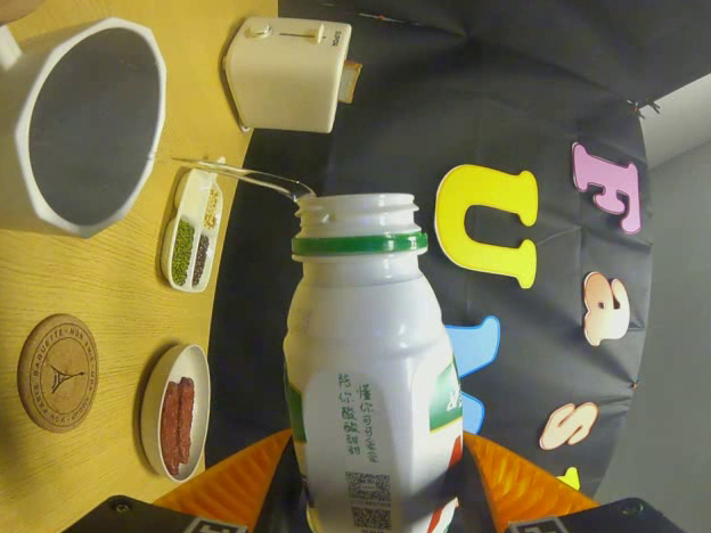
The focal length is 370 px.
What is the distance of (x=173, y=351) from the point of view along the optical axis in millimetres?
428

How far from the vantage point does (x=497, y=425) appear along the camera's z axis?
0.797 meters

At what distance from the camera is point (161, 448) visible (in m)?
0.344

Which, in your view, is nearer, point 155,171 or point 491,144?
point 155,171

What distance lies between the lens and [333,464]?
0.090 meters

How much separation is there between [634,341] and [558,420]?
379mm

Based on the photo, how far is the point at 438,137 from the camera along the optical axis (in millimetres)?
857

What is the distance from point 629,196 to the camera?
927mm

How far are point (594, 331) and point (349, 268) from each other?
102.0 centimetres

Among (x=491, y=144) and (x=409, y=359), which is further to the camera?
(x=491, y=144)

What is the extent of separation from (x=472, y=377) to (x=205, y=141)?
0.771m

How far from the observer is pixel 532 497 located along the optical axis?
75 millimetres

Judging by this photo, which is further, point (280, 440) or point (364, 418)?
point (280, 440)

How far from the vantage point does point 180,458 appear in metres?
0.397

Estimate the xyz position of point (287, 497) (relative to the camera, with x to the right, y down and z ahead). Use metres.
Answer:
(-0.023, 0.081, 0.093)

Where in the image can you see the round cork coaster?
(59, 374)

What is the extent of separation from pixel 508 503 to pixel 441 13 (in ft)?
3.545

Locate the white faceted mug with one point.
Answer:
(30, 131)

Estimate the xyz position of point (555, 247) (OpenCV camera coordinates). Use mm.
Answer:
(515, -63, 871)
